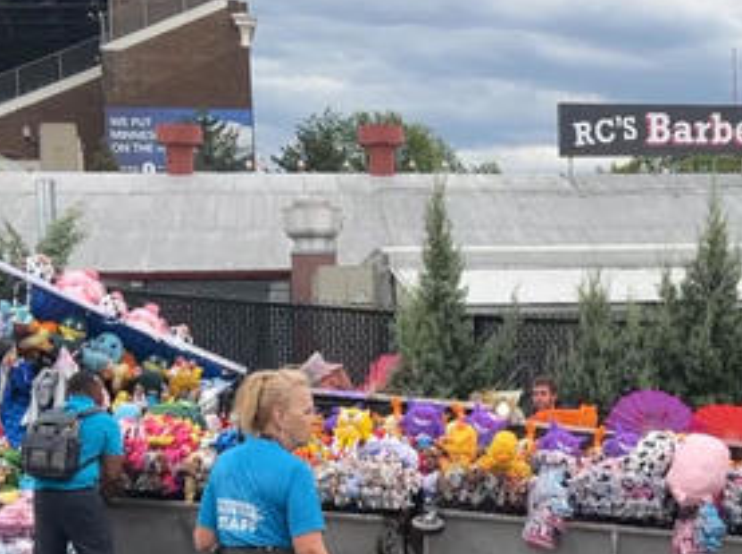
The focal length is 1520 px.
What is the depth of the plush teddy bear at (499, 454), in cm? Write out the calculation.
Endpoints: (475, 464), (529, 464)
True size ~ 30.4 cm
Apparent size = 529 - 475 = 54 px
Distance = focal length * true size / apparent size = 1520 * 30.4 / 54 = 855.7 cm
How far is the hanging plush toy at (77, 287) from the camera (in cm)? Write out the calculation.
Endpoints: (57, 277), (106, 293)
True size ~ 36.4 cm
Apparent size = sqrt((106 - 57)**2 + (293 - 277)**2) = 52 px
Distance = focal length * true size / apparent size = 1520 * 36.4 / 52 = 1064.0 cm
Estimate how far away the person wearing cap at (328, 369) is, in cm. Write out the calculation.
Endpoints: (303, 361), (351, 388)
True size ~ 39.7 cm
Apparent size = sqrt((351 - 303)**2 + (388 - 361)**2) = 55 px
Distance = focal length * true size / apparent size = 1520 * 39.7 / 55 = 1097.2 cm
